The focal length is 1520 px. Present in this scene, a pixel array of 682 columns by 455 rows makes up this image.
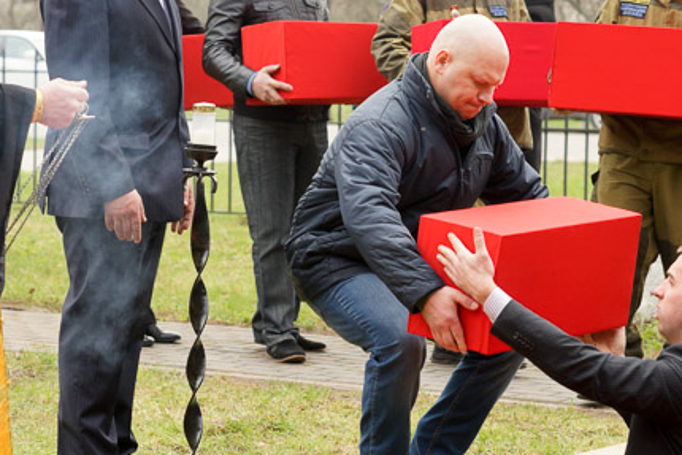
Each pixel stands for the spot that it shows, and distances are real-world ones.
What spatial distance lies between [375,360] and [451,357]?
337 centimetres

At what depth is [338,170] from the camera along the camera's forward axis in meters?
4.71

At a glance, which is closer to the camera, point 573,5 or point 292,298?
point 292,298

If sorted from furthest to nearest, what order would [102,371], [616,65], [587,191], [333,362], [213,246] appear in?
[587,191] > [213,246] > [333,362] > [616,65] > [102,371]

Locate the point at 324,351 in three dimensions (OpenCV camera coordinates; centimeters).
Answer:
(-9, 67, 820)

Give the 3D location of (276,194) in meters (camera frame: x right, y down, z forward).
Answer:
(-0.34, -0.17, 7.90)

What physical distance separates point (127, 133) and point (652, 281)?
482 centimetres

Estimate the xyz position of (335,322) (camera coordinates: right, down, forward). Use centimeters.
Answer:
(-2, 31, 491)

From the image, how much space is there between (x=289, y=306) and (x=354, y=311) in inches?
131

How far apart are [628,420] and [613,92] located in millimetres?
2316

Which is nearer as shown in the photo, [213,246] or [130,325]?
[130,325]

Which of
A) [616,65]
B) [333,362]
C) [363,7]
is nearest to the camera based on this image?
[616,65]

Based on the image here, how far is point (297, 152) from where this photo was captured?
793cm

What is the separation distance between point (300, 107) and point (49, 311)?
110 inches

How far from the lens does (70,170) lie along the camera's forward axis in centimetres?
502

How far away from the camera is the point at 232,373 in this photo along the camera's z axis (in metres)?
7.53

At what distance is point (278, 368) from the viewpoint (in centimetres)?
770

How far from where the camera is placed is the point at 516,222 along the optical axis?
4.35 meters

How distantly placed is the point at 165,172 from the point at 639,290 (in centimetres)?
238

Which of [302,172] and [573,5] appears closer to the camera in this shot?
[302,172]

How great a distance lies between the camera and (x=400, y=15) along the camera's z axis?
7289 millimetres

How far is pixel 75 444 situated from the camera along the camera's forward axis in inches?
199

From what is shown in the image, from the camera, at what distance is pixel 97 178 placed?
16.2 feet
